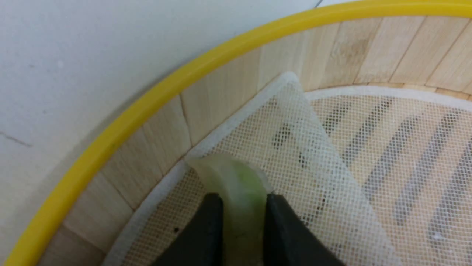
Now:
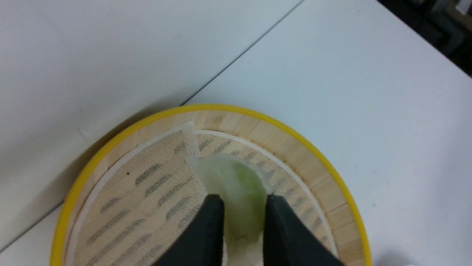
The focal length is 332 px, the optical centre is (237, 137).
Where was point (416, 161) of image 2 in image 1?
out of view
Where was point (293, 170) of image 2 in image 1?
out of view
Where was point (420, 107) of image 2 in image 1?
out of view
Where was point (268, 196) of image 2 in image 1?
on the gripper
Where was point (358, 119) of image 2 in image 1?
out of view
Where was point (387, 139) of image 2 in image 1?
out of view
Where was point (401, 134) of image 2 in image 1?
out of view
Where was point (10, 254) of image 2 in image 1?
out of view
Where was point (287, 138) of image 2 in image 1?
out of view
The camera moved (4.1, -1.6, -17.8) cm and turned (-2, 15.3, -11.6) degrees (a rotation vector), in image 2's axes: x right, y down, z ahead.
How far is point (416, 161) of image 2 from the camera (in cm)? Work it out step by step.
Match in image 1: out of view, so can't triangulate
Depth by eye ≈ 48.8 cm
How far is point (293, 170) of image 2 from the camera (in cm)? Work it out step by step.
Match in image 1: out of view, so can't triangulate
Depth by eye ≈ 33.8 cm
